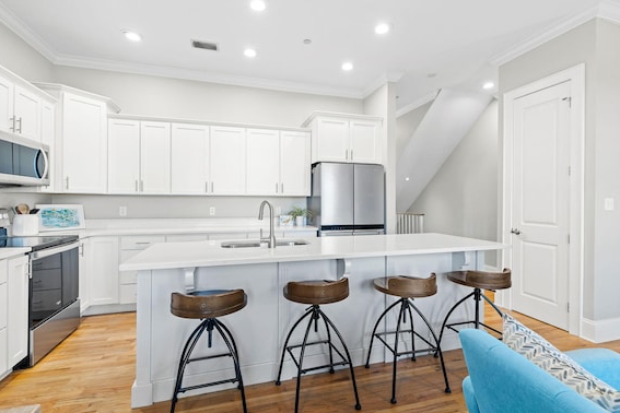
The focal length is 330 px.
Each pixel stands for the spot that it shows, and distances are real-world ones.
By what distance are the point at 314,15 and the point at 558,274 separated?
347 cm

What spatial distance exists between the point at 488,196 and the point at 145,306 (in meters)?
5.48

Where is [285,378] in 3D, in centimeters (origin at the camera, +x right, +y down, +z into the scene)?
(-17, 120, 227)

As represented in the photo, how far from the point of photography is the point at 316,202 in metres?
4.50

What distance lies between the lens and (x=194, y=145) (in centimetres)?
433

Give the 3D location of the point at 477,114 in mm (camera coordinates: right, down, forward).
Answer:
(3030, -1664, 5878)

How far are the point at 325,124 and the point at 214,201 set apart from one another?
189cm

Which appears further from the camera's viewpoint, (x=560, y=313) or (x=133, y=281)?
(x=133, y=281)

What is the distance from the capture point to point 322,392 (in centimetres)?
210

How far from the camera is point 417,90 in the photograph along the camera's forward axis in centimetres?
516

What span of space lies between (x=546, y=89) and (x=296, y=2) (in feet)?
8.59

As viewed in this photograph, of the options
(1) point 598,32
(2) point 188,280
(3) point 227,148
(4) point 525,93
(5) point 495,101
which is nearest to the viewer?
(2) point 188,280

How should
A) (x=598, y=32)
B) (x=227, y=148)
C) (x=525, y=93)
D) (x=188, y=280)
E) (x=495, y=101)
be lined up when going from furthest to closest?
(x=495, y=101), (x=227, y=148), (x=525, y=93), (x=598, y=32), (x=188, y=280)

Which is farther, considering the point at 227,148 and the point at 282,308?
the point at 227,148

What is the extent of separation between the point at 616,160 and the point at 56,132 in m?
5.60

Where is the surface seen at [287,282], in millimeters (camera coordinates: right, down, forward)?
(-162, 546, 2341)

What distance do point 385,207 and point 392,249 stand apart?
2223 millimetres

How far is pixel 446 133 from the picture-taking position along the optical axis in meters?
6.19

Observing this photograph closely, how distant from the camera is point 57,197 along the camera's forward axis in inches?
161

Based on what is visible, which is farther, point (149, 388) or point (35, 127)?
point (35, 127)

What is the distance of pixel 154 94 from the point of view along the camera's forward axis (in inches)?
175

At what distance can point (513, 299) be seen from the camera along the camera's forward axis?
365 centimetres

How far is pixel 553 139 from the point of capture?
10.5ft
